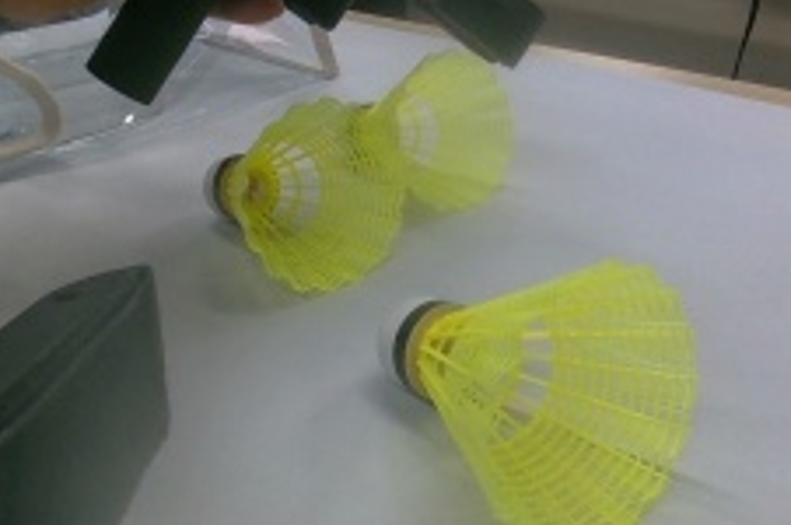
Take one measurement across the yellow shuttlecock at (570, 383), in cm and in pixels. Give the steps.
True size ≈ 6.0 cm
Edge pixels: (507, 296), (653, 497)
Size in pixels = √((653 − 507)² + (497 − 296)²) = 248 px
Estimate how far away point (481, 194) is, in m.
0.320
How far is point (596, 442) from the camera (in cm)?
19.3
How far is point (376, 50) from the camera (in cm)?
52.6
